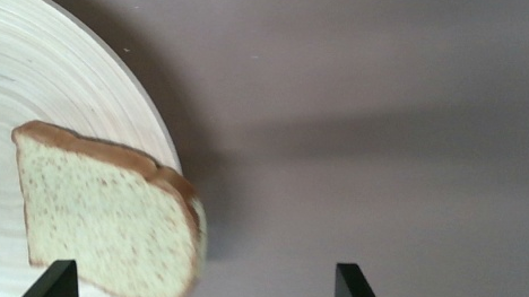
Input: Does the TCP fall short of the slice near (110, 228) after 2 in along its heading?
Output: yes
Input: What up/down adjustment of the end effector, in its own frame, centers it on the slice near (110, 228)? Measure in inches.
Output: down by 1.2 in
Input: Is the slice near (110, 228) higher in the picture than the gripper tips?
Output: yes
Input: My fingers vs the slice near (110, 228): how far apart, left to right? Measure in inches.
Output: left by 2.9 in
